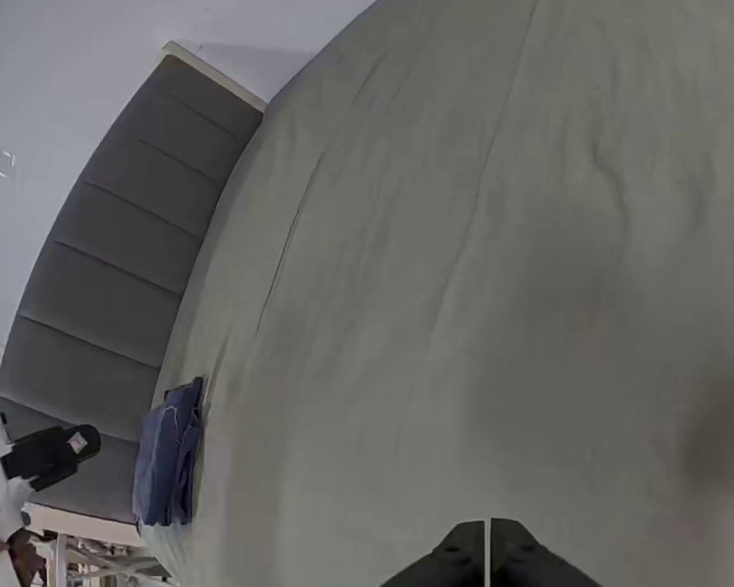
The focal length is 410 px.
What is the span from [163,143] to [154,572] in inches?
54.62

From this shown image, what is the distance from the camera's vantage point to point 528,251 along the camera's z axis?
0.206m

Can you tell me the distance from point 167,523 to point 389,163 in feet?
1.637

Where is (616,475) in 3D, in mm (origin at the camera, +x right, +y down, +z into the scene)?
(93, 70, 126)

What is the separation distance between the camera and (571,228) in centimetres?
19.0

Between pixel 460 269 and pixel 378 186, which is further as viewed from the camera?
pixel 378 186

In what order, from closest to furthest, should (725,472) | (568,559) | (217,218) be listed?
(725,472)
(568,559)
(217,218)

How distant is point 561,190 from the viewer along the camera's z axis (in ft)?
0.677

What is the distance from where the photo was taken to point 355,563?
0.212 meters

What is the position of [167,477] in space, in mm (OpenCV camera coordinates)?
(-269, 217, 463)

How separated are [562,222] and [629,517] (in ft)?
0.484

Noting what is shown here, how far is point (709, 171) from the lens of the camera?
0.142 meters

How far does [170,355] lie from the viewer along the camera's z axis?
0.776 meters

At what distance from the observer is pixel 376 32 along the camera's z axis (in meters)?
0.661

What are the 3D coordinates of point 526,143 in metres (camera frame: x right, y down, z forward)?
(0.097, -0.101, 0.243)

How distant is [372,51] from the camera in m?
0.607

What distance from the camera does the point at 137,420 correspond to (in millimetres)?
757

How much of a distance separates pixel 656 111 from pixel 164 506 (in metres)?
0.624

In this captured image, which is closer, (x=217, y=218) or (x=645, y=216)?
(x=645, y=216)

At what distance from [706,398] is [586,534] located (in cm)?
7.2

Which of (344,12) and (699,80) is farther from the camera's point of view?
(344,12)

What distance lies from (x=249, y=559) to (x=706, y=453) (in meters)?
0.349

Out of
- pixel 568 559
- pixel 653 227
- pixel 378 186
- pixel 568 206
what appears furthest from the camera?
pixel 378 186
